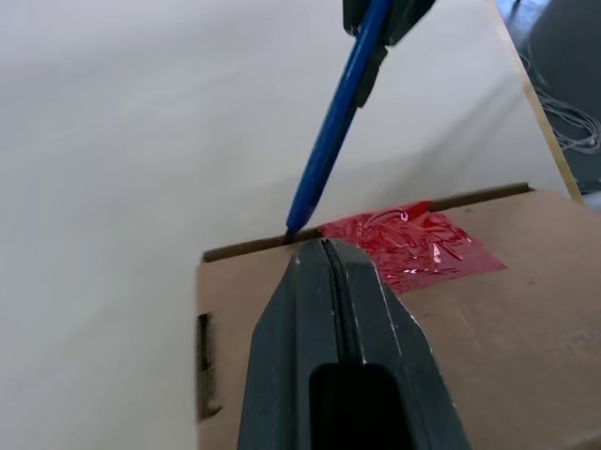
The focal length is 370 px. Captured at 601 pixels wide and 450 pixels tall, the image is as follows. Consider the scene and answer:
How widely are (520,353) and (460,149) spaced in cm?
16.4

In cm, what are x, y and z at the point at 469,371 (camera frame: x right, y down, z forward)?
(3.8, 3.2, 8.0)

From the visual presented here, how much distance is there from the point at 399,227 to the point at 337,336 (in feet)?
0.224

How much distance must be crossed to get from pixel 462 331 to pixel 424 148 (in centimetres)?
15.3

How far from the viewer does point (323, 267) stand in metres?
0.075

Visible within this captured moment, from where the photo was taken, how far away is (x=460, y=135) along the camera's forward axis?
224mm

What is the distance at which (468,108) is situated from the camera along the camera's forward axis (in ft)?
0.776

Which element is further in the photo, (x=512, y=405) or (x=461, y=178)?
(x=461, y=178)

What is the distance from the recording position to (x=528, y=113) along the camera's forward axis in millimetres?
237

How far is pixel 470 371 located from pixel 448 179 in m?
0.148

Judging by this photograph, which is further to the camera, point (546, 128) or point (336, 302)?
point (546, 128)

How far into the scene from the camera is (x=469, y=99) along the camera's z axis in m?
0.240

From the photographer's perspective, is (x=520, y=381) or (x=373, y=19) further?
(x=373, y=19)

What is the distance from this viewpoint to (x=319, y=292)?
2.69 inches

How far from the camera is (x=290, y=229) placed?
0.432ft

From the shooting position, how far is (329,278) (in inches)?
2.84

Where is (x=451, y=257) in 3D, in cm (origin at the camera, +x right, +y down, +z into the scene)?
(4.4, 0.9, 10.6)
